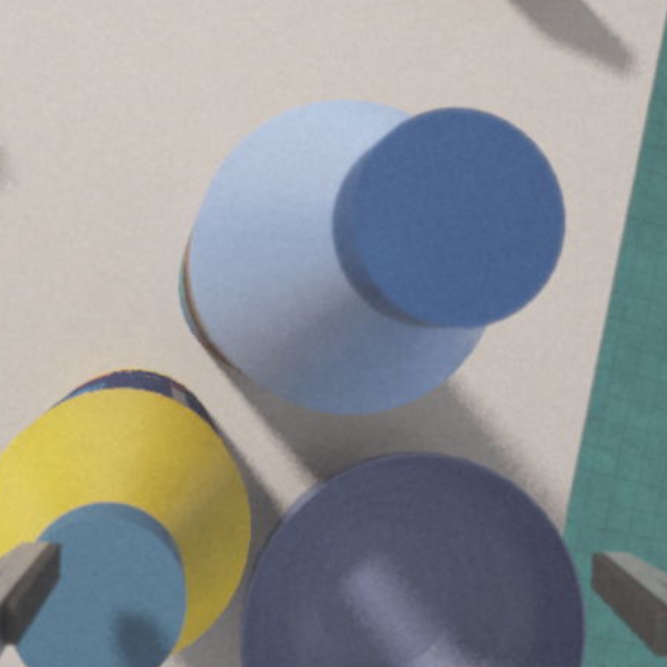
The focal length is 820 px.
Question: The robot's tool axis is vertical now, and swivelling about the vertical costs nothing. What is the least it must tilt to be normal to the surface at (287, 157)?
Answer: around 64°

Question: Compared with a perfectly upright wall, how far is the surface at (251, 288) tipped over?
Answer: around 26°

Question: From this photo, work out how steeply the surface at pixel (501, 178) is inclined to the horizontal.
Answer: around 0°

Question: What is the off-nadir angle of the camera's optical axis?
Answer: around 12°

